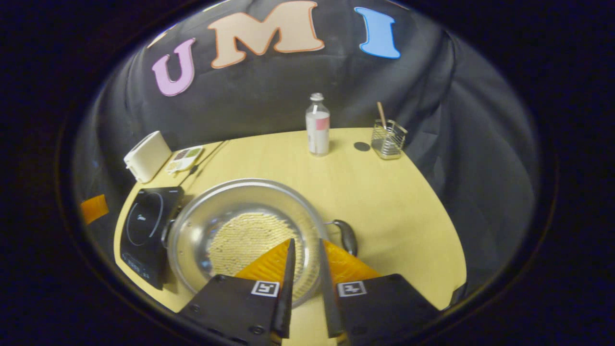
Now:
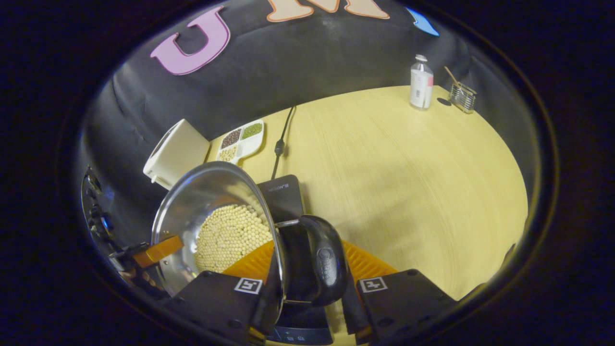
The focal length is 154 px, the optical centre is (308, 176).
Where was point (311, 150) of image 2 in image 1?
[209, 175]
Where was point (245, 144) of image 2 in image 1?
[184, 161]
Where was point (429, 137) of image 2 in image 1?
[295, 180]
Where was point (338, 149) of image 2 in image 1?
[220, 178]
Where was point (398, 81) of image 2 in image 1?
hidden
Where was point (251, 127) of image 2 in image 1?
[194, 150]
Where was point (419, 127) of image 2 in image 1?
[294, 170]
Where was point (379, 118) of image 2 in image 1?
[266, 159]
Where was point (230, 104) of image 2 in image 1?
[188, 129]
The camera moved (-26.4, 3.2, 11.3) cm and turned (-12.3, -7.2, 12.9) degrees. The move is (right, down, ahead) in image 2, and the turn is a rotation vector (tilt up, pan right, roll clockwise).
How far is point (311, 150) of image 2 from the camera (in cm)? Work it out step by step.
Match in image 1: (209, 175)
Lens distortion: too large to triangulate
Estimated depth ≈ 32.5 cm
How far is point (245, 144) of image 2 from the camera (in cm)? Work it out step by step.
Match in image 1: (184, 161)
Lens distortion: too large to triangulate
Estimated depth ≈ 37.1 cm
